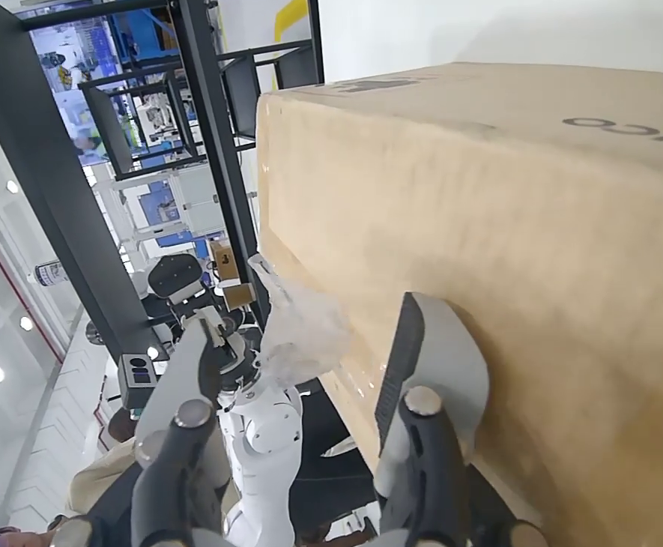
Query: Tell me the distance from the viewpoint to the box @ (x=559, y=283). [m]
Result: Around 0.075 m.
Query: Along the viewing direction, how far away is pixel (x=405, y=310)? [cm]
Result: Around 11.2 cm.
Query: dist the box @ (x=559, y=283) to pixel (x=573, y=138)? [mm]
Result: Around 30 mm.
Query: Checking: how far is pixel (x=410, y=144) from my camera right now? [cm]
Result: Around 11.2 cm.
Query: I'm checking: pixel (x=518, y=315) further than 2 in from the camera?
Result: Yes.
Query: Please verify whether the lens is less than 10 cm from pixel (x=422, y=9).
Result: No.
